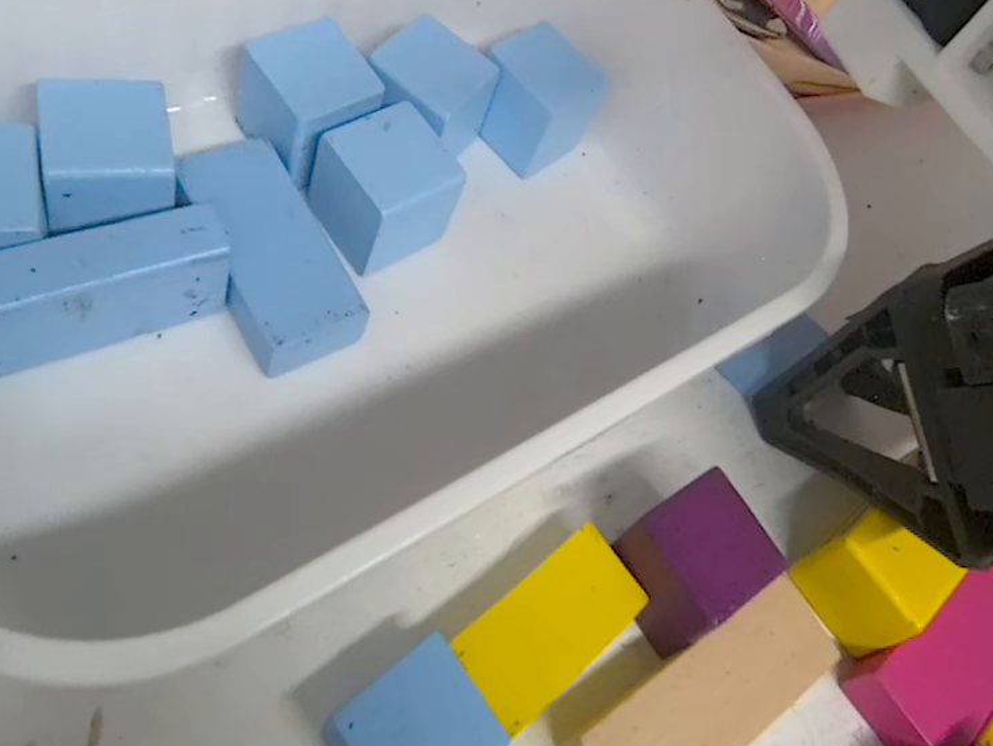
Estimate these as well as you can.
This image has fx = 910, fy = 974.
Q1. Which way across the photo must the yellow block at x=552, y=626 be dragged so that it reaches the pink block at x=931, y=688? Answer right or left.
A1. right

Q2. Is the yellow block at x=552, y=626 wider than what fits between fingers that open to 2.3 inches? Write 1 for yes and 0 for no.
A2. 0

